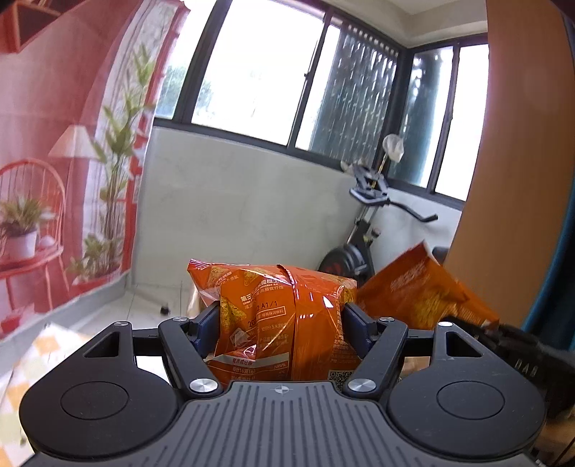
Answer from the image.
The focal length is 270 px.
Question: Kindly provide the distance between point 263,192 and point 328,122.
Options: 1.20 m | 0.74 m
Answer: 0.74 m

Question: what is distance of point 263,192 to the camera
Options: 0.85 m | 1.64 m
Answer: 1.64 m

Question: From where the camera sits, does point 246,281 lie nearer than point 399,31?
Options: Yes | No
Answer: Yes

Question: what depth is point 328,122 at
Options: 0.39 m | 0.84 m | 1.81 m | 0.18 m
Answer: 1.81 m

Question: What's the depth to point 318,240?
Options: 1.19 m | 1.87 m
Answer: 1.87 m

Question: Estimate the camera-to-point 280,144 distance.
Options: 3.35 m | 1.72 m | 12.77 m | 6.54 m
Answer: 1.72 m

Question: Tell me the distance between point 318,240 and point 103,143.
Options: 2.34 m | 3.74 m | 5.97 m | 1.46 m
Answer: 1.46 m

